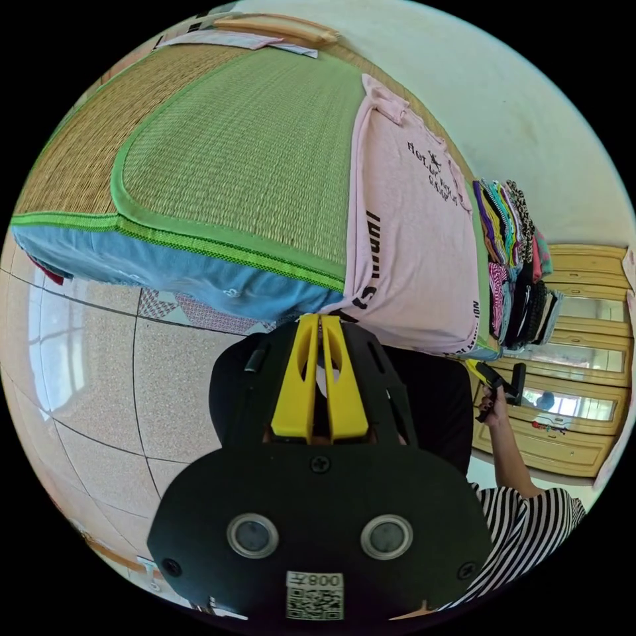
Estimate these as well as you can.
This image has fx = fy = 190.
[INFO] farther one between the point at (298, 194) and the pink short-sleeve shirt at (411, 265): pink short-sleeve shirt at (411, 265)
[INFO] the point at (290, 246) z distance from camera (cm): 20.8
[INFO] the point at (305, 171) distance from viewpoint (cm): 21.3
[INFO] dist the point at (298, 194) to the pink short-sleeve shirt at (411, 265) (cm): 24.8
